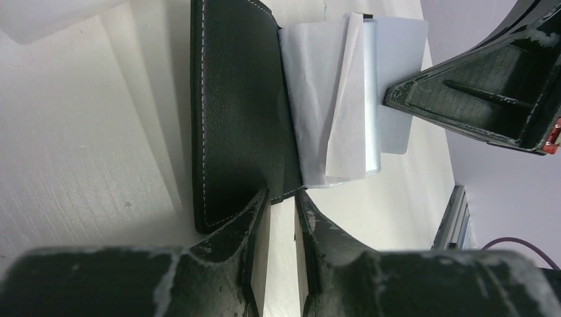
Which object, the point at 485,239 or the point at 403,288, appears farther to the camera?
the point at 485,239

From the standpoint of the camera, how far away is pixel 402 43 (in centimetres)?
17.7

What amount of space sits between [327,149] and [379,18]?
86 mm

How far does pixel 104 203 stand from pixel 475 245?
78.5 cm

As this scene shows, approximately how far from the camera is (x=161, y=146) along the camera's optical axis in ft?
0.381

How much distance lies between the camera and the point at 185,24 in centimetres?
13.1

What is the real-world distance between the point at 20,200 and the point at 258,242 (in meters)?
0.070

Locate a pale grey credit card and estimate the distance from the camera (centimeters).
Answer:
(400,66), 17.9 centimeters

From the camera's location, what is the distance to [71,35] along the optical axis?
0.315ft

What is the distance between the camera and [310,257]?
0.066 metres

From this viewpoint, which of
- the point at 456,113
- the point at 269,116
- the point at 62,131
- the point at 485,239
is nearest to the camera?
the point at 62,131

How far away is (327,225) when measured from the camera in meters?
0.095

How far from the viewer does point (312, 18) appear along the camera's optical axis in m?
0.216

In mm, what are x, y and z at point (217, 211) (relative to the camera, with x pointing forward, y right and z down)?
(125, -30, 23)

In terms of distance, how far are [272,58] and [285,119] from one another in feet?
0.116

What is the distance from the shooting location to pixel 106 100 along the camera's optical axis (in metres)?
0.102

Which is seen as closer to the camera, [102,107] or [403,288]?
[403,288]

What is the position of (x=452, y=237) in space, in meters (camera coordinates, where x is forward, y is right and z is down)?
(0.498, 0.295, 0.137)
